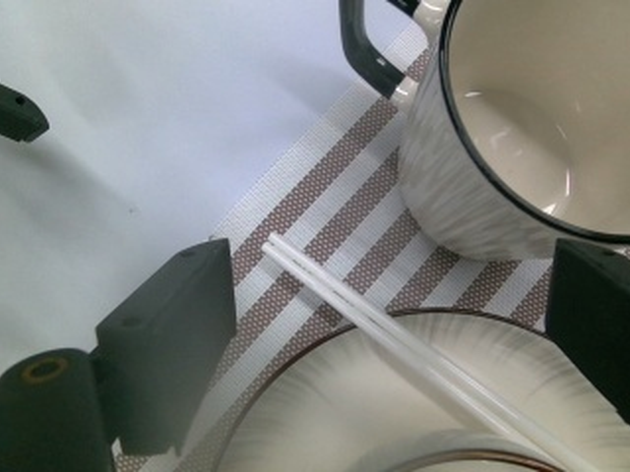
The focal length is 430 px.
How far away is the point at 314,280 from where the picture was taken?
0.530 ft

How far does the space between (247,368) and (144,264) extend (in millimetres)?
67

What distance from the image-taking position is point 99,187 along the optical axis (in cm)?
21.0

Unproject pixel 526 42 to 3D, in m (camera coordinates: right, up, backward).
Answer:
(0.085, 0.078, -0.163)

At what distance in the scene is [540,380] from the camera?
0.17 metres

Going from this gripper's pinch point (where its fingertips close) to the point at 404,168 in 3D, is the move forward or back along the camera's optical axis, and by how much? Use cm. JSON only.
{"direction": "forward", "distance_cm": 6.9}

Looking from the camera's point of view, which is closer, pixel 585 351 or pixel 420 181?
pixel 585 351

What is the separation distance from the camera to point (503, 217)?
0.11 metres

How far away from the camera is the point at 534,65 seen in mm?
177

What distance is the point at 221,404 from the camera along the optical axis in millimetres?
193

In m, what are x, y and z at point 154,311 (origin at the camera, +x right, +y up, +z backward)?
(-0.025, -0.012, -0.070)

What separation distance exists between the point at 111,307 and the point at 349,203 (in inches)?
4.66

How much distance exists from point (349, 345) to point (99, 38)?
0.19m

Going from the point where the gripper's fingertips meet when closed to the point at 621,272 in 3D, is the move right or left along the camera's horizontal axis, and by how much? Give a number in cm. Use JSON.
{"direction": "right", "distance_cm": 3.7}

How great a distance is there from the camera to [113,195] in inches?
8.24

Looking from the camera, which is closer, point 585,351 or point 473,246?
point 585,351

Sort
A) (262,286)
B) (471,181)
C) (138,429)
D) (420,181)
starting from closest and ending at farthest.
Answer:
(138,429), (471,181), (420,181), (262,286)

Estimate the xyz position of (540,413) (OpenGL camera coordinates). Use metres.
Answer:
(0.097, -0.076, -0.174)

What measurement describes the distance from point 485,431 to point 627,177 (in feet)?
0.36

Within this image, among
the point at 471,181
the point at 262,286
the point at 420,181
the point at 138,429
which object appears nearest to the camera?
the point at 138,429

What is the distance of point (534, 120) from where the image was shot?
0.20m

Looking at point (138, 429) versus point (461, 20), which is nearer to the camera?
point (138, 429)

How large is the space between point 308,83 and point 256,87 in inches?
0.98

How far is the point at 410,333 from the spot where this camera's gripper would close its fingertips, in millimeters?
56

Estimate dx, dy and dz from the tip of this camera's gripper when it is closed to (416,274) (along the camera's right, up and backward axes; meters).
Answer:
(0.028, -0.011, -0.084)

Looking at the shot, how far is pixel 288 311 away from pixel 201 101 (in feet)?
0.36

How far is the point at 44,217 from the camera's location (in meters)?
0.21
